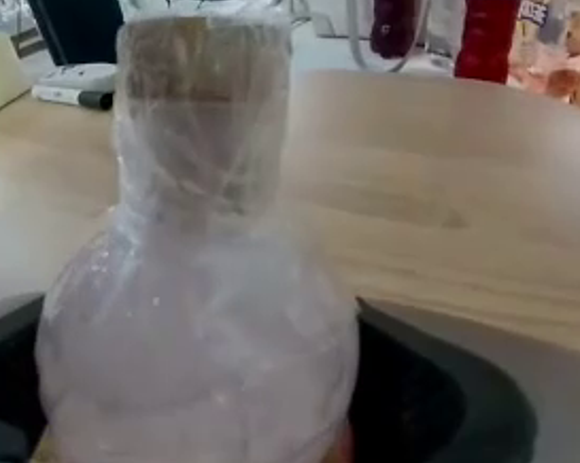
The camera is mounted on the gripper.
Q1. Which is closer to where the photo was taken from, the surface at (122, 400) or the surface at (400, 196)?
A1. The surface at (122, 400).

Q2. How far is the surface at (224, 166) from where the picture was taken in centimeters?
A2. 7.5cm.

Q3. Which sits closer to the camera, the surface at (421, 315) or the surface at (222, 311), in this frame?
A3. The surface at (222, 311).

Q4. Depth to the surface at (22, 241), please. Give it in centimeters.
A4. 15.1cm.

